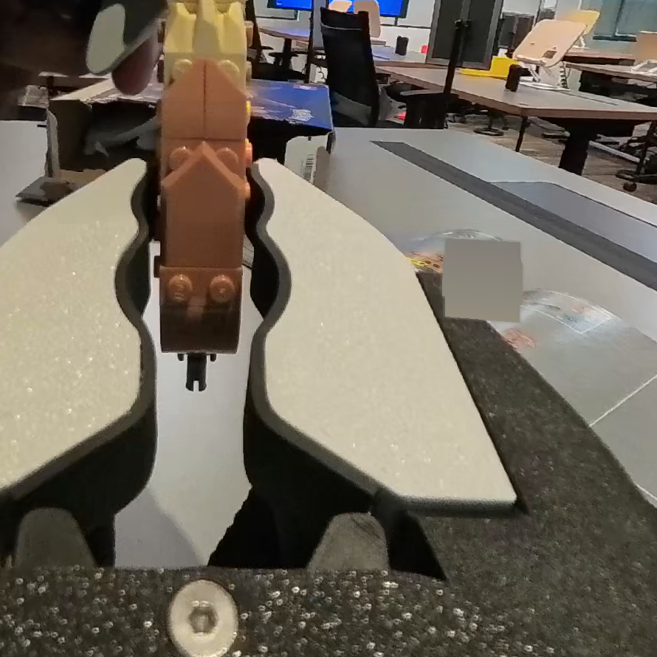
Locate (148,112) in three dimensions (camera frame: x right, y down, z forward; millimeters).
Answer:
(-182, -217, 544)

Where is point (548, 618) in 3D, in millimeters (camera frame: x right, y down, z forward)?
(18, 25, 67)

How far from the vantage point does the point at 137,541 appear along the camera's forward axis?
0.214 m

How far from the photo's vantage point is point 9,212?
0.430 meters

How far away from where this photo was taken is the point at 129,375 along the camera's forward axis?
75 millimetres

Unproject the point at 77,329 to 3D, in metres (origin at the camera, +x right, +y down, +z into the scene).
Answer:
(-0.035, 0.000, 0.079)

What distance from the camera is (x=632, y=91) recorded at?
497.7 cm

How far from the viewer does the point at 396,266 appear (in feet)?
0.333

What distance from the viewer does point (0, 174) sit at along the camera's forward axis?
0.502 metres

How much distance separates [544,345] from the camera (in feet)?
1.134

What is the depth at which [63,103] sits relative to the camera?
47.3 centimetres

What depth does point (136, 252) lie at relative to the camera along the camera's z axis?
0.093 m
